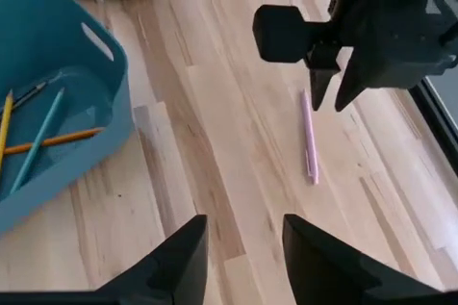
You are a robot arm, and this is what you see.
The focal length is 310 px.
### The gripper tips — how far from the teal bin seen at (12, 43)?
It measures 39.0 centimetres.

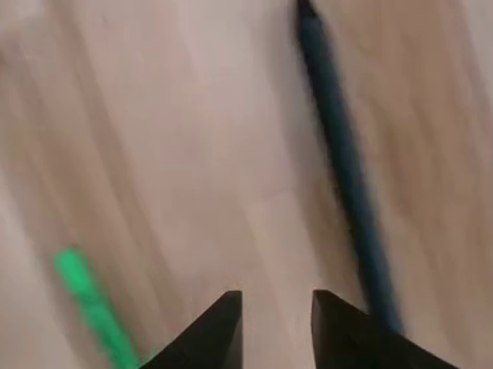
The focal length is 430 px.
### The gripper tips — how far from the dark thin stick seen at (344, 161)?
It measures 5.2 centimetres.

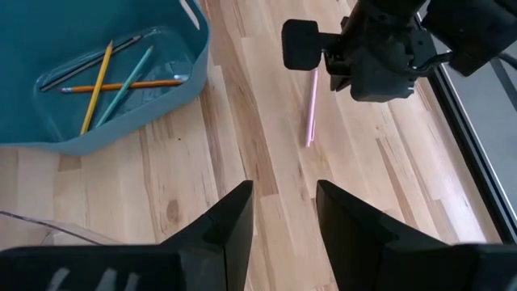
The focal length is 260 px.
### The gripper tips — how far from the pale pink pen seen at (311, 120)?
It measures 33.5 centimetres.

